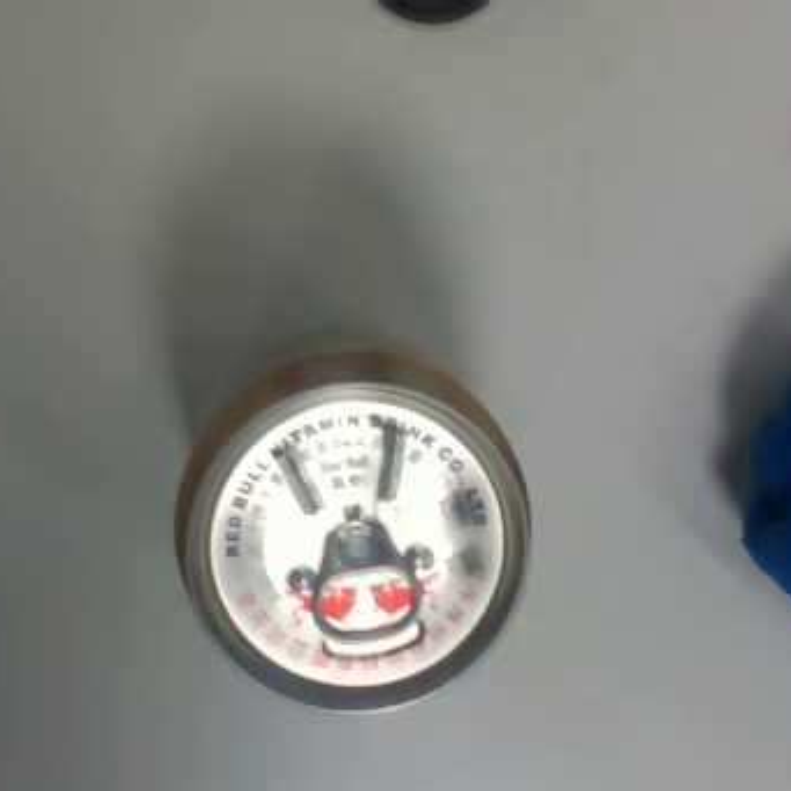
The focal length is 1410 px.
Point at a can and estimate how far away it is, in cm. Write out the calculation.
Pixel: (356, 527)
Edges: (230, 657), (481, 406)
Span in pixels = √((481 - 230)² + (657 - 406)²) = 355 px
Physical span ≈ 6.1 cm
Depth = focal length · physical span / span in pixels = 1410 · 6.1 / 355 = 24.2 cm
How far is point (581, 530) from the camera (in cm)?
33.6
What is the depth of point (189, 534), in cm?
23.9
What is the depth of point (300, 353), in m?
0.321
